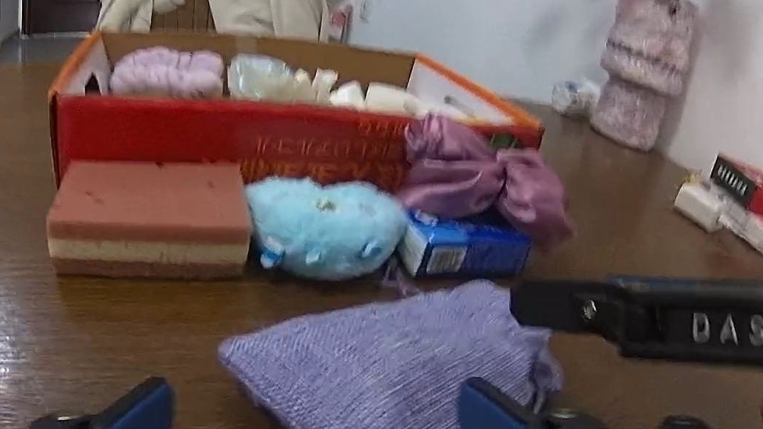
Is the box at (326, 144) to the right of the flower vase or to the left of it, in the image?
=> Left.
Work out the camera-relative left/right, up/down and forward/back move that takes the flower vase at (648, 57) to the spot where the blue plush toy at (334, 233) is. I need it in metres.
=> 0.442 m to the left, 0.255 m down, 0.356 m back.
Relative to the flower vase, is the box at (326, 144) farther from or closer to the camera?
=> Closer.
